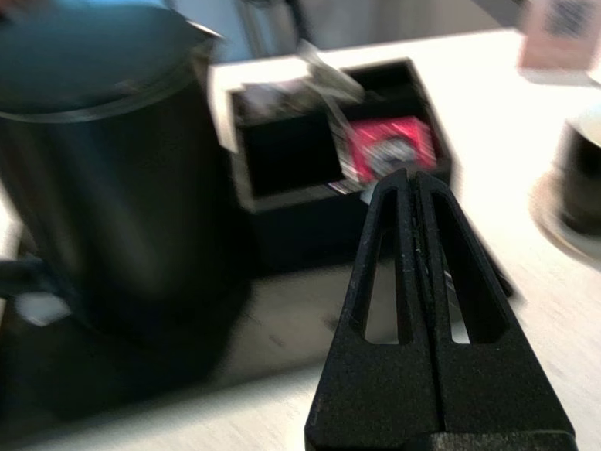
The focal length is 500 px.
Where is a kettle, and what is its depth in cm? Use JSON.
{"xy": [77, 94], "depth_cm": 24.0}
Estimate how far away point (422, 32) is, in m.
1.413
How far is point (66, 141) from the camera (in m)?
0.247
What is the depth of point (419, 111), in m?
0.437
